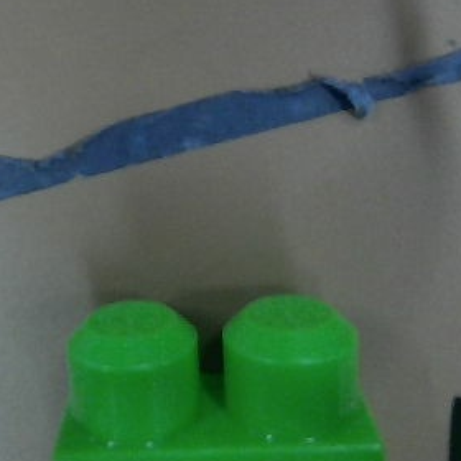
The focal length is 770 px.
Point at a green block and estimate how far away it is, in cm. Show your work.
Position in the image: (264, 448)
Endpoints: (66, 417), (371, 417)
Span in pixels = 371 - 66 = 305 px
Actual span ≈ 5.9 cm
Distance = focal length × actual span / span in pixels = 770 × 5.9 / 305 = 14.9 cm
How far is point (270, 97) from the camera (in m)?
0.160
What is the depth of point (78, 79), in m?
0.161
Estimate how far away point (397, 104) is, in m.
0.160
